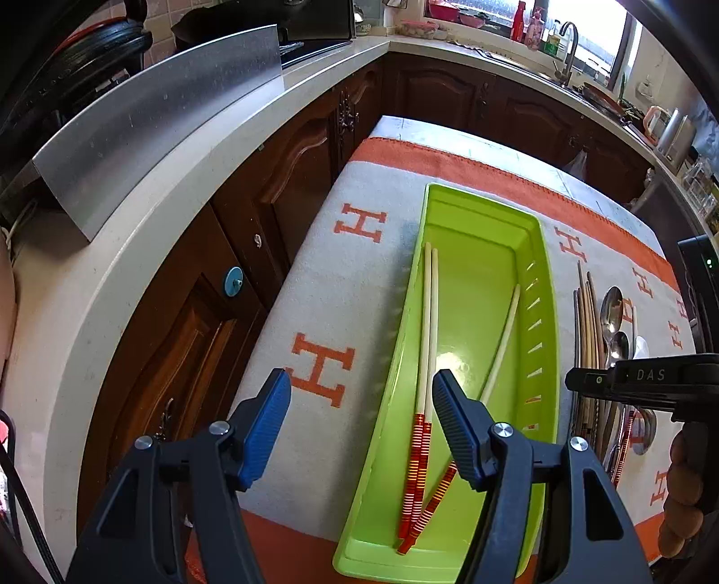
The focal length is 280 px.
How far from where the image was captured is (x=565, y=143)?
0.632 meters

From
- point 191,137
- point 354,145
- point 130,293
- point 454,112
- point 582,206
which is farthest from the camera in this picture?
point 454,112

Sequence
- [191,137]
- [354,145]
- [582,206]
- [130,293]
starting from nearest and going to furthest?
[130,293] → [191,137] → [582,206] → [354,145]

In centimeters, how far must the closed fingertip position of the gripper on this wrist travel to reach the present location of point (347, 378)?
6.3

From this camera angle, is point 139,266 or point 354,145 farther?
point 354,145

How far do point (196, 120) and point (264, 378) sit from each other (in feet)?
0.828

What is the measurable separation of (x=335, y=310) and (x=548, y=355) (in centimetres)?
16.5

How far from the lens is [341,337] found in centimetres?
20.5

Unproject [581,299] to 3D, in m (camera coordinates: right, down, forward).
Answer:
(0.241, -0.006, 0.226)

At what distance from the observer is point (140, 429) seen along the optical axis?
0.181m

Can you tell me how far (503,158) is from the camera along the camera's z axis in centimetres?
35.6

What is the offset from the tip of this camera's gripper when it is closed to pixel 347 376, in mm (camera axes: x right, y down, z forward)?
(-7, 16, 61)

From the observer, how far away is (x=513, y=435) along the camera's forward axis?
0.069 m

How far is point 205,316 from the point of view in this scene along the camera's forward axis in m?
0.278

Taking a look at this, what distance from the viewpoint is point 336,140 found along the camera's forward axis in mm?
495

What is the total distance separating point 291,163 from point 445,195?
0.249m

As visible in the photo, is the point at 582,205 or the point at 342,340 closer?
the point at 342,340

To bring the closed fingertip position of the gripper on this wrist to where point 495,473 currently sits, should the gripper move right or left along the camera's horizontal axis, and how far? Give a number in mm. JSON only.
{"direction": "right", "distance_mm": 39}

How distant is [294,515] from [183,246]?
23.3 cm

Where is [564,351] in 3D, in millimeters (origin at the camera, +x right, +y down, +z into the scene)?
(190, 42, 201)

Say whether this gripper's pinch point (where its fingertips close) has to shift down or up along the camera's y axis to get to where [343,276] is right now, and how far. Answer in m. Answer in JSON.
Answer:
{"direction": "up", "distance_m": 0.059}

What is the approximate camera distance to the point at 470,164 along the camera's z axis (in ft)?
1.069

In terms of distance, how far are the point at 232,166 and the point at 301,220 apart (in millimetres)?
250

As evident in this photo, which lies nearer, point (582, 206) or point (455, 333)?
point (455, 333)

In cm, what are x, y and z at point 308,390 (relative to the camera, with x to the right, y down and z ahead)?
(-3.5, 5.9, 18.6)

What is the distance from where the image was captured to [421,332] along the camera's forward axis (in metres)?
0.205

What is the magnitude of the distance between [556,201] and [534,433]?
33.4cm
